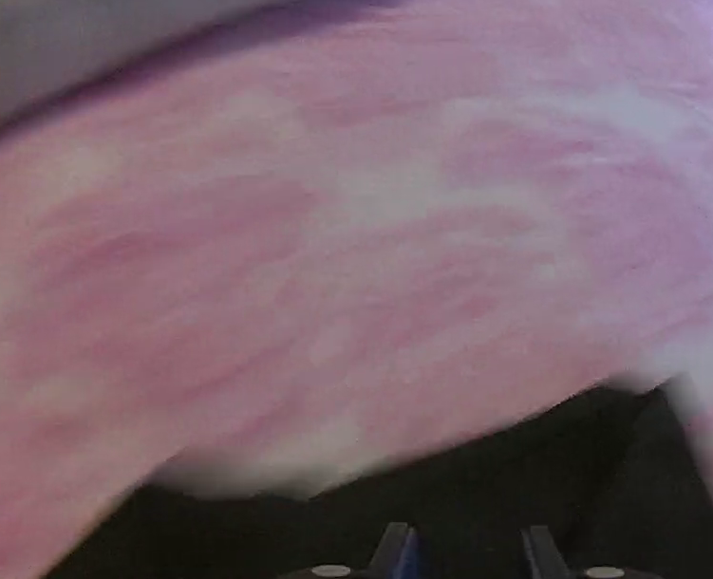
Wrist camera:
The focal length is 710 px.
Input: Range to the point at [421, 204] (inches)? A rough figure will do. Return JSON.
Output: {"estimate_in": 11}
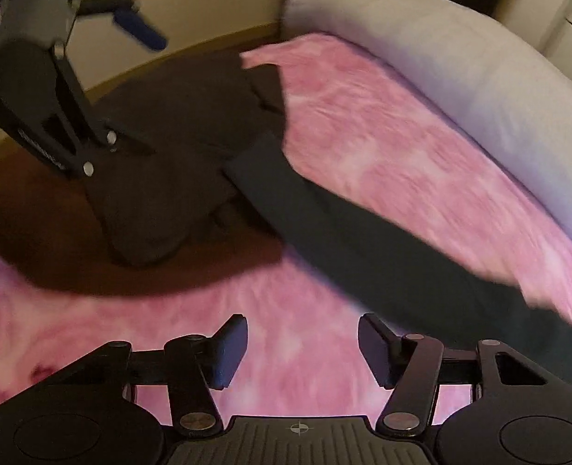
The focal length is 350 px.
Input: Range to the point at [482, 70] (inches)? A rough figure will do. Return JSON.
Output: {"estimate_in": 20}
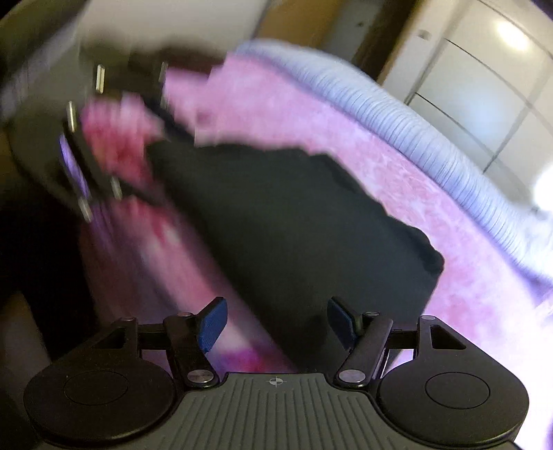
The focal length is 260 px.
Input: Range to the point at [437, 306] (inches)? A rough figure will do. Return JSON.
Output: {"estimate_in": 11}
